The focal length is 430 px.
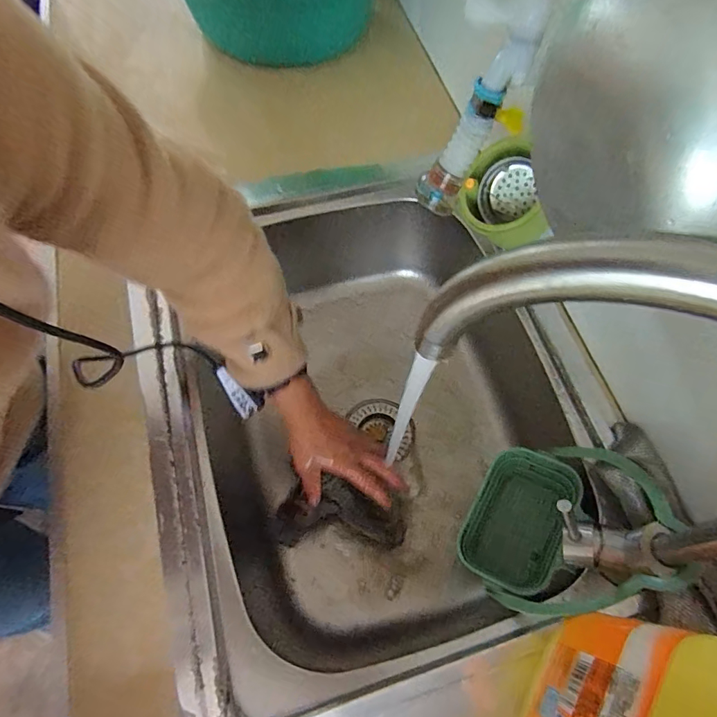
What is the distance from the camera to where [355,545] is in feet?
1.884

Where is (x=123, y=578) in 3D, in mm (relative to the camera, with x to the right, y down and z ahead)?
(-211, 201, 395)

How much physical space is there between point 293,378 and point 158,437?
0.487 ft

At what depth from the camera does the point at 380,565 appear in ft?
1.817

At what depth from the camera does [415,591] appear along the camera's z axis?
52.6 cm

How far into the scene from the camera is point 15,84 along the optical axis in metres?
0.209

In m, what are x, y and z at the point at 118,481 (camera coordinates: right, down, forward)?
(-0.228, 0.120, 0.429)

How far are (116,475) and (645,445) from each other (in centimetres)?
53.2

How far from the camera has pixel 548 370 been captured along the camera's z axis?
0.490 meters

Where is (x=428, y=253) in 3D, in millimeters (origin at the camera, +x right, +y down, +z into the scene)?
(114, -161, 696)

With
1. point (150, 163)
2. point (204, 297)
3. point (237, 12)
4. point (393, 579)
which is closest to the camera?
point (150, 163)

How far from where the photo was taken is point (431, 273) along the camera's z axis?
2.353ft

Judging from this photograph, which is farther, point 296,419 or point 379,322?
point 379,322

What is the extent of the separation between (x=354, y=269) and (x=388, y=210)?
0.120 m

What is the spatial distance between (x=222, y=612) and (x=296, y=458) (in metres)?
0.178

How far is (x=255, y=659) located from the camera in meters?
0.372

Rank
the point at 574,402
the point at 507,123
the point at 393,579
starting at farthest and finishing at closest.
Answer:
1. the point at 393,579
2. the point at 574,402
3. the point at 507,123

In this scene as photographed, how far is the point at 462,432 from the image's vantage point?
629 millimetres

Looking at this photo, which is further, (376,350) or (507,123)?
(376,350)

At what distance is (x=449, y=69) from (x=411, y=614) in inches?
40.36

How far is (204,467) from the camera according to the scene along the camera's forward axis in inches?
18.10

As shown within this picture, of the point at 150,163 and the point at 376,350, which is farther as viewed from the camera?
the point at 376,350

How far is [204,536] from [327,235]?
0.486 meters
